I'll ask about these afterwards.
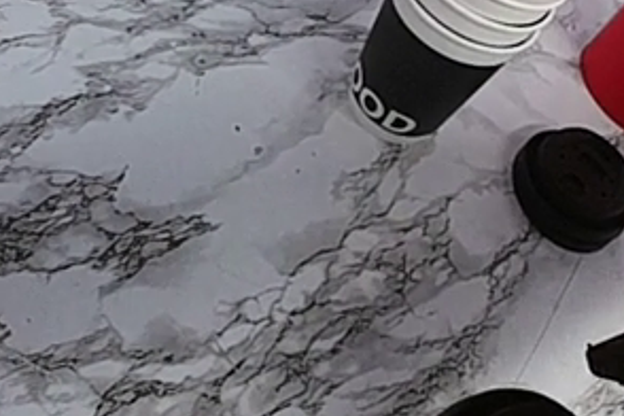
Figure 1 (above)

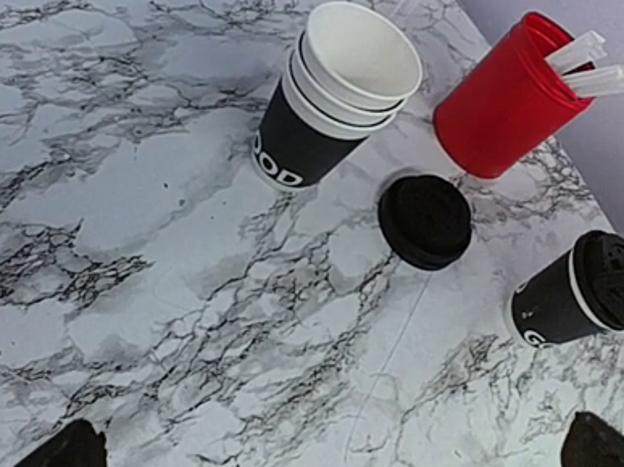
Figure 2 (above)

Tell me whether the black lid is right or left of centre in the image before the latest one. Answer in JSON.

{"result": "right"}

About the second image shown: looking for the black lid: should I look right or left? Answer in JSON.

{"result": "right"}

